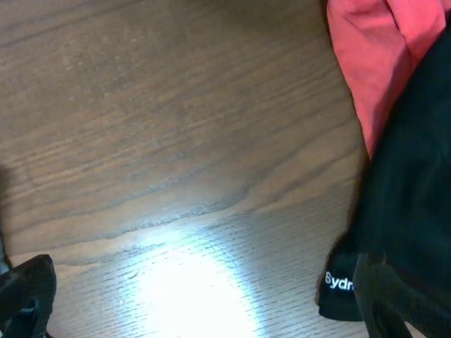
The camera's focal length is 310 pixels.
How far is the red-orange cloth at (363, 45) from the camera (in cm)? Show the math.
Physical span ≈ 7.3 cm
Edge pixels: (329, 24), (411, 74)
Span in pixels = sqrt((411 - 329)^2 + (74 - 24)^2) = 96 px
Depth = focal length * physical span / span in pixels = 310 * 7.3 / 96 = 23.6 cm
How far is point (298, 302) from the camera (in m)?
0.265
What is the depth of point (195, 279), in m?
0.265
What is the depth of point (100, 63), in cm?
24.1
